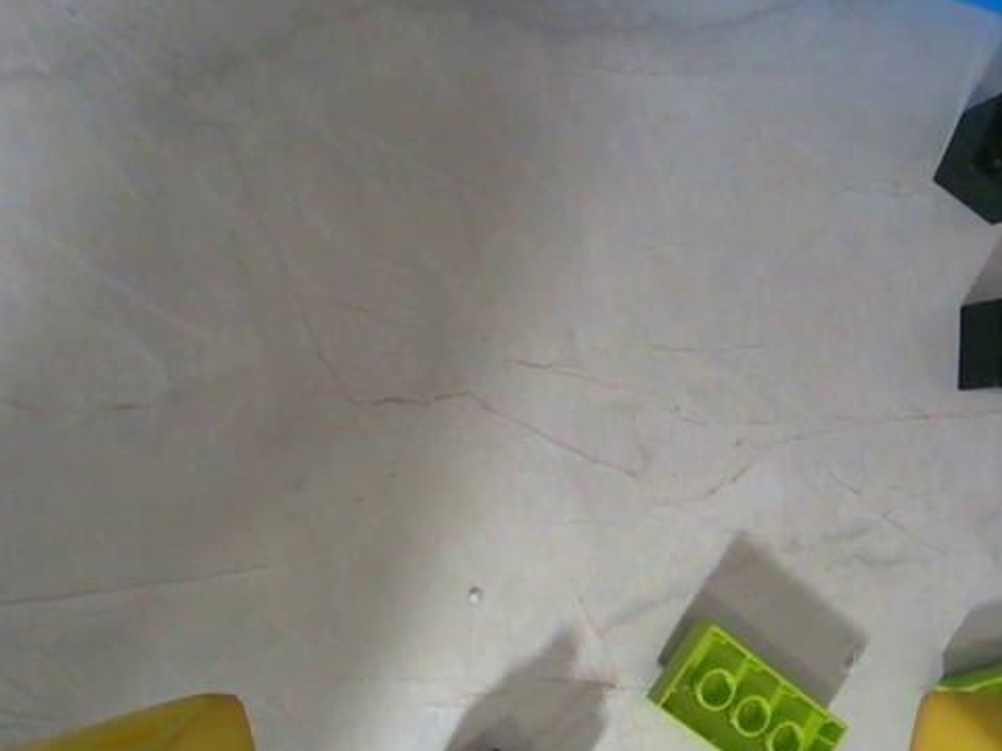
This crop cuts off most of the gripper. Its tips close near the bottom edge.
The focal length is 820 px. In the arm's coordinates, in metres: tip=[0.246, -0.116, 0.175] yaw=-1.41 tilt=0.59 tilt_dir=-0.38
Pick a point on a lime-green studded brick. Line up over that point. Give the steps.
Lime-green studded brick: at (718, 689)
Spot straight below the gripper: (401, 574)
Offset right in the picture ≈ 0.100 m
Offset up in the picture ≈ -0.041 m
Picture right, in the arm's axes = (cos(yaw), sin(yaw)) = (cos(-1.41), sin(-1.41)) = (0.160, -0.987)
Picture up, in the arm's axes = (-sin(yaw), cos(yaw)) = (0.987, 0.160)
Move = offset right × picture right + offset up × picture up = 0.100 × (0.160, -0.987) + (-0.041) × (0.987, 0.160) = (-0.024, -0.105) m
New position = tip + move = (0.246, -0.116) + (-0.024, -0.105) = (0.222, -0.221) m
Length of the move = √((-0.024)² + (-0.105)²) = 0.108 m
Lined up before the move (within 0.02 m)? 0.108 ≥ 0.02, so no
